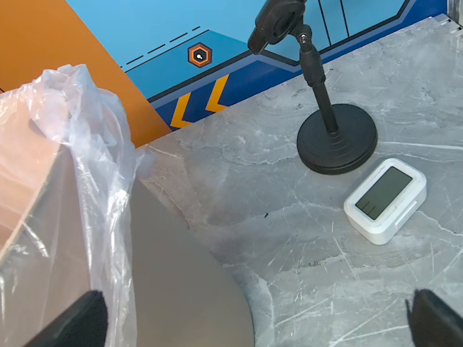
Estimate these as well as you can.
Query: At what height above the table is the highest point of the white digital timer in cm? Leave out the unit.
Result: 3.2
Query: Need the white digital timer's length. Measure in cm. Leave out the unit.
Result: 9.2
